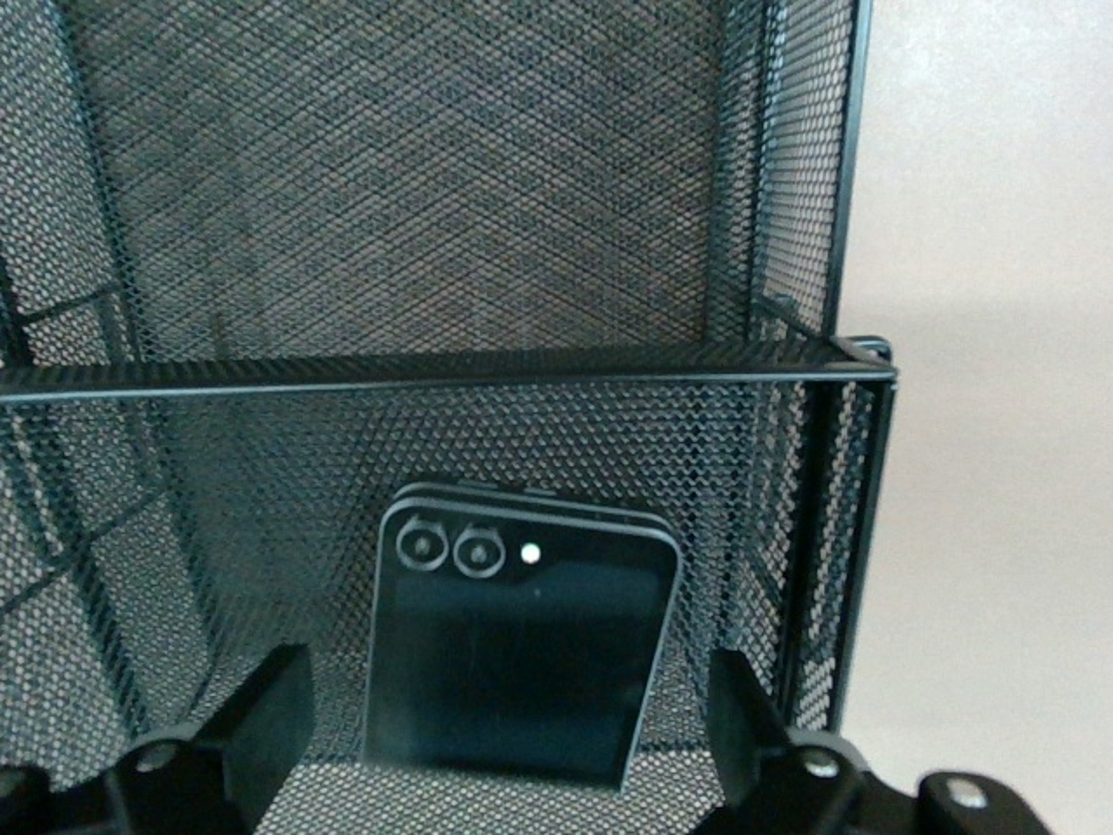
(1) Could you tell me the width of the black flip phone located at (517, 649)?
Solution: 7.4cm
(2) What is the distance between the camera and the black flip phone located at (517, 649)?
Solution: 17.4cm
